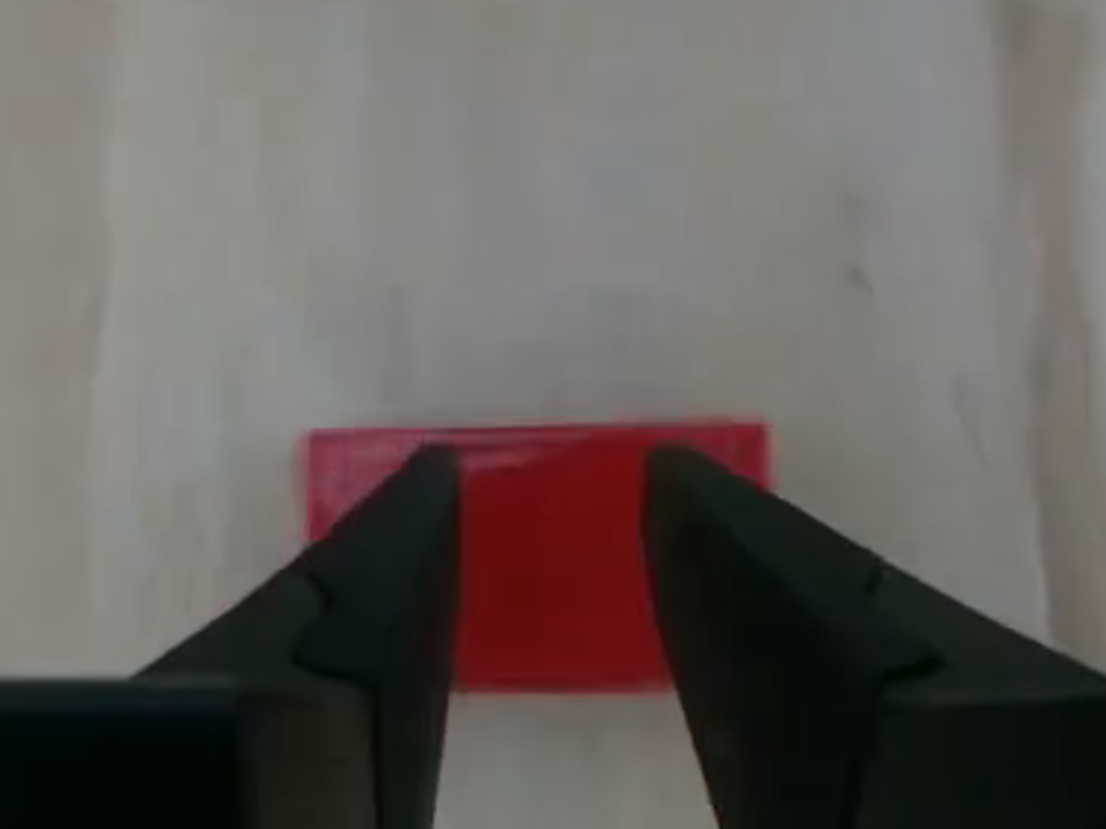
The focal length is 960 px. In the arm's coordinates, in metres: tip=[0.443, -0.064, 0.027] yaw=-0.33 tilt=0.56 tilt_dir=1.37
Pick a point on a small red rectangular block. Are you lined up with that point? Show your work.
Small red rectangular block: pixel (544, 570)
Going straight down, the gripper lands at: (544, 480)
Offset right in the image ≈ 0.000 m
Offset up in the image ≈ -0.012 m
Image right, in the arm's axes = (cos(yaw), sin(yaw)) = (cos(-0.33), sin(-0.33)) = (0.946, -0.324)
Image up, in the arm's axes = (-sin(yaw), cos(yaw)) = (0.324, 0.946)
Move = offset right * image right + offset up * image up = 0.000 * (0.946, -0.324) + (-0.012) * (0.324, 0.946) = (-0.004, -0.011) m
Target = tip + move = (0.443, -0.064) + (-0.004, -0.011) = (0.439, -0.075) m
Distance to move = sqrt((-0.004)^2 + (-0.011)^2) = 0.012 m
Lined up (within 0.02 m)? 0.012 < 0.02, so yes
